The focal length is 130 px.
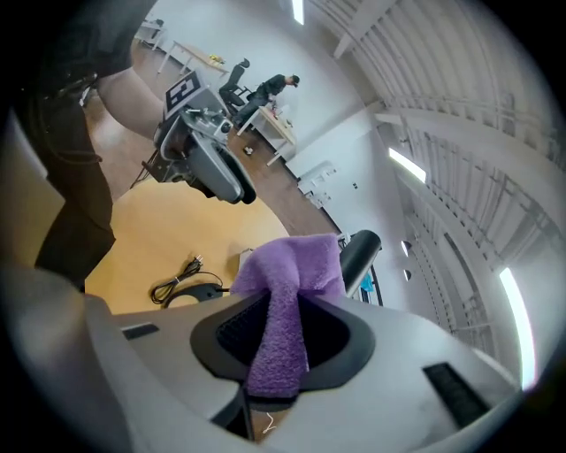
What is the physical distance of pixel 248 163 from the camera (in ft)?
7.38

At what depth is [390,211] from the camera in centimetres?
377.9

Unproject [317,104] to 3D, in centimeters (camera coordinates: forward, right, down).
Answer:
(231.2, 74.5, -268.9)

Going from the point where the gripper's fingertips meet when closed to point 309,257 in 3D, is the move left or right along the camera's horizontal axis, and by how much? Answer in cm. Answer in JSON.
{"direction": "right", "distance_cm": 2.8}

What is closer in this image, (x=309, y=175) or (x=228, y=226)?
(x=228, y=226)

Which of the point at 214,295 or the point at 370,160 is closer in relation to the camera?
the point at 214,295

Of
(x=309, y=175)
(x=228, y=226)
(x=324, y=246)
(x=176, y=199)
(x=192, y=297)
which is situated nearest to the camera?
(x=324, y=246)

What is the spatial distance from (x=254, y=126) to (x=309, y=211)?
2.60 m

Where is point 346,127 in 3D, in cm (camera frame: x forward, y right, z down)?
(249.8, 142.6, -224.9)

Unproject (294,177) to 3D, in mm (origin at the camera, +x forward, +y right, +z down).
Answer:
(3654, 294, -1358)

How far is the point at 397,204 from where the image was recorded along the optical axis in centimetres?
357.5

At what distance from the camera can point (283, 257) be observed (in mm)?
106

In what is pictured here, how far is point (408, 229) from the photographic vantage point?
404.2 centimetres

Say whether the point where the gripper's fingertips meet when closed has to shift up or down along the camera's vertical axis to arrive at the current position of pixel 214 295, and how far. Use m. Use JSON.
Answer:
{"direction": "down", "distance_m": 0.191}

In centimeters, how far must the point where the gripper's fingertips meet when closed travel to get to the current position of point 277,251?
3.1

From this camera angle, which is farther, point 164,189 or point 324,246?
point 164,189

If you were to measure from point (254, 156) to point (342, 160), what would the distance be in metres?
2.25

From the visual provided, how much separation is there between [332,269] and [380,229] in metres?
5.59

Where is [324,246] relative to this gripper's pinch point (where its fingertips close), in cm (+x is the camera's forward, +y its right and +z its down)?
(0.2, 4.0, -3.5)

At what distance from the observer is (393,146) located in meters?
2.52

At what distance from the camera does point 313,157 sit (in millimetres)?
3162

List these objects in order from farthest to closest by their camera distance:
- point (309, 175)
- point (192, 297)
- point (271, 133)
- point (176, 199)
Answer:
1. point (309, 175)
2. point (271, 133)
3. point (176, 199)
4. point (192, 297)

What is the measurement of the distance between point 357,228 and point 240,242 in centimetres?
493.4

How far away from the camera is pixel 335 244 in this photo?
0.11 meters

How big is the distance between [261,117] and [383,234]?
5.62m

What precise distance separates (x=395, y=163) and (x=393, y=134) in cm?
81.6

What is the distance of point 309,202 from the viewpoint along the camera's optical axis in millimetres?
3697
